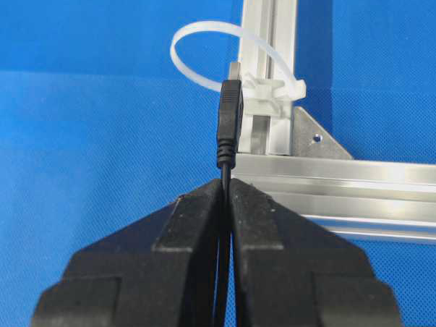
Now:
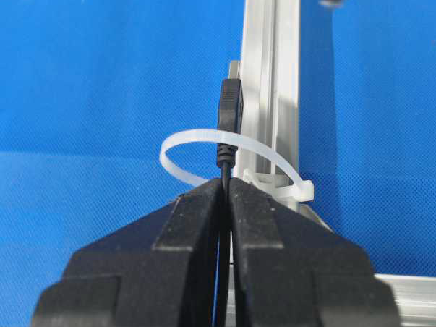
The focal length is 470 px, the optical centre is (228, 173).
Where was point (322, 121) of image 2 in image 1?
[319, 45]
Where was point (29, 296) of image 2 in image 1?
[58, 190]
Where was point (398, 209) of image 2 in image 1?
[386, 118]
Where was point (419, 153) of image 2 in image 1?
[407, 71]
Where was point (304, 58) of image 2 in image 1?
out of view
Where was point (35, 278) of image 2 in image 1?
[62, 175]
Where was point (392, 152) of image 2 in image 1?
[383, 70]
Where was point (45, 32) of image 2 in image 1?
out of view
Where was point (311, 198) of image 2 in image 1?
[304, 96]
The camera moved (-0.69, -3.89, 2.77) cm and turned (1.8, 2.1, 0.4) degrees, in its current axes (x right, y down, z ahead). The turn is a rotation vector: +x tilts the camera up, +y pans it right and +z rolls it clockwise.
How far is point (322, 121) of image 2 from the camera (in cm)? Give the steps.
Match in image 1: (319, 45)
Lens distortion: small
Without the rotation = (319, 45) rotated by (-1.8, -2.1, -0.4) degrees = (300, 61)
Parallax in y = 61 − 121 = -60 px
Pixels from centre = 61 − 173 = -112 px
Depth = (focal length × move down − pixels from centre × move ahead) / parallax = (470 × (-3.89) − (-112) × 2.77) / (-60) = (-1828.3 − (-310.24)) / (-60) = -1518.06 / (-60) = 25.3 cm
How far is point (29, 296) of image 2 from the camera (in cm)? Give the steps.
Match in image 1: (58, 190)
Lens distortion: small
Without the rotation = (58, 190) rotated by (-1.8, -2.1, -0.4) degrees = (38, 206)
Parallax in y = 206 − 296 = -90 px
Pixels from centre = 206 − 173 = 33 px
Depth = (focal length × move down − pixels from centre × move ahead) / parallax = (470 × (-3.89) − 33 × 2.77) / (-90) = (-1828.3 − 91.41) / (-90) = -1919.71 / (-90) = 21.3 cm
